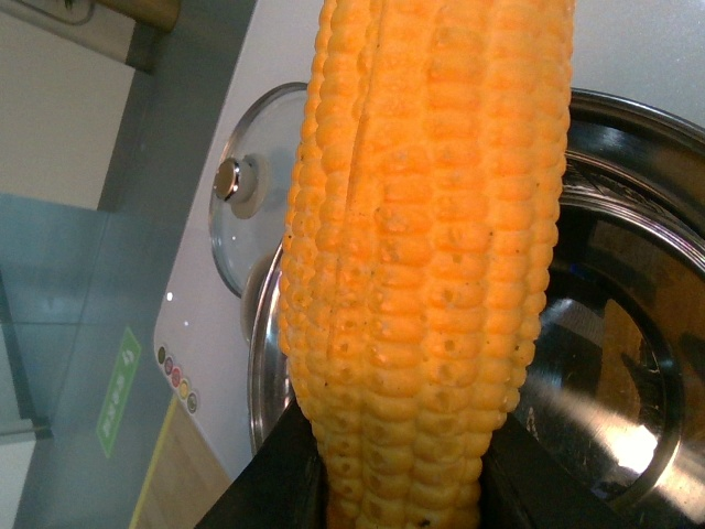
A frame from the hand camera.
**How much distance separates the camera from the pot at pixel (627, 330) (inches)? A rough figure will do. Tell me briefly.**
It's about 8 inches away.

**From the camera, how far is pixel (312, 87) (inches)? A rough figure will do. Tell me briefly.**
Somewhere near 3 inches.

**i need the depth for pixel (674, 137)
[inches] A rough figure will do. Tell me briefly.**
Its depth is about 5 inches.

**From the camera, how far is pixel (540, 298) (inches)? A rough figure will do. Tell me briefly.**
Roughly 3 inches from the viewpoint.

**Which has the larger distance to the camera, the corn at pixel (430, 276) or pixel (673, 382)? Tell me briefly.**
That would be pixel (673, 382).

